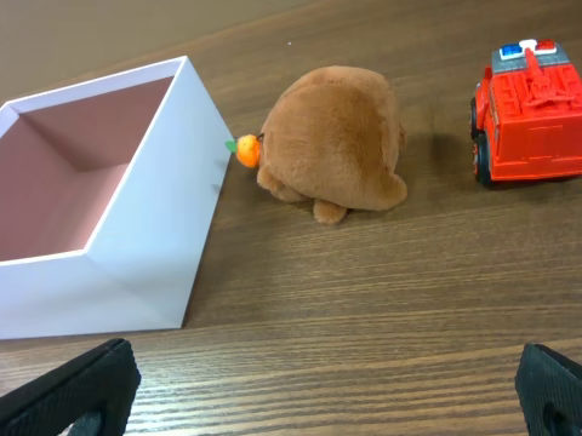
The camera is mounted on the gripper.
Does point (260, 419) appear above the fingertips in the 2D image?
No.
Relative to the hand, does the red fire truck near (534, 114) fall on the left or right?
The red fire truck near (534, 114)? right.
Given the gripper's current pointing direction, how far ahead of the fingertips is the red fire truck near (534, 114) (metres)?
About 0.138 metres along the axis.
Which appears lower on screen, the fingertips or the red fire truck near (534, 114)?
In the photo, the fingertips appear lower than the red fire truck near (534, 114).
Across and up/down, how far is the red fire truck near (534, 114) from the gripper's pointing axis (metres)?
It's 0.108 metres to the right and 0.035 metres up.
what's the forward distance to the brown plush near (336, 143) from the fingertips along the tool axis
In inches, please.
Roughly 6.4 inches ahead of the tips.
